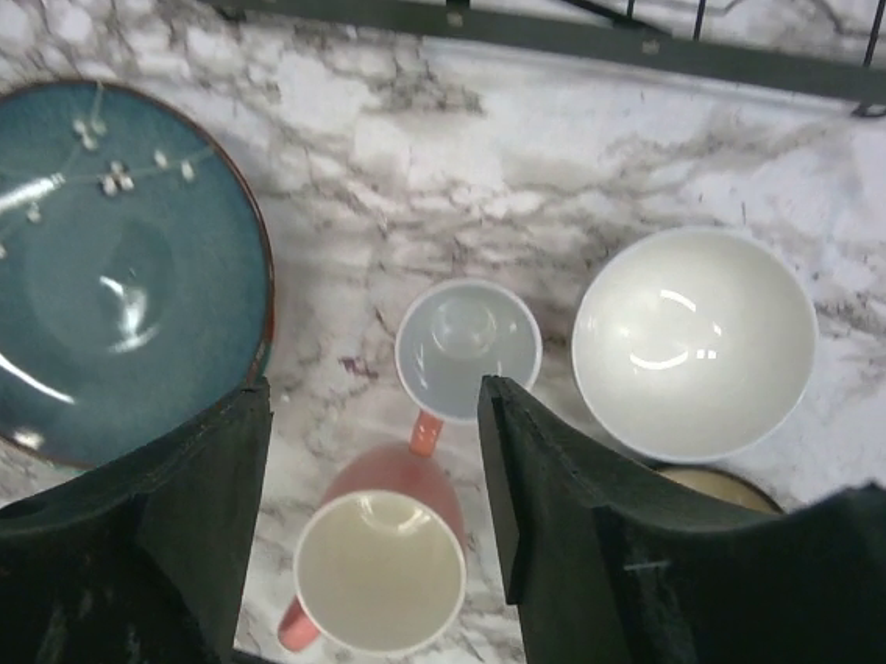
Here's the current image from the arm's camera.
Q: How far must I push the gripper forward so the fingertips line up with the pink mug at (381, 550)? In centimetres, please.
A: 5.1 cm
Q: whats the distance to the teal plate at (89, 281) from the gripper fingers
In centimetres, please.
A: 26.5 cm
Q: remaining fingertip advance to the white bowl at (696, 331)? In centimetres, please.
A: 13.7 cm
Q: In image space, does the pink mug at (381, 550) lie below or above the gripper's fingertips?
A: below
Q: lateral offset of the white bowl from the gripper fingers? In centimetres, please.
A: right: 17.7 cm
